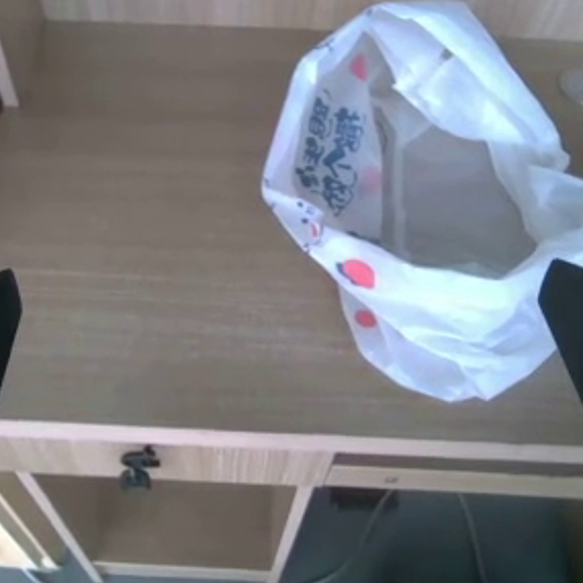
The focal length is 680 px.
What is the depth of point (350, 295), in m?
0.507
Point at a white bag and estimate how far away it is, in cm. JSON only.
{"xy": [422, 195], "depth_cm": 59.6}
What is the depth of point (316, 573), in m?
1.105
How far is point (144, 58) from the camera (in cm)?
69.9
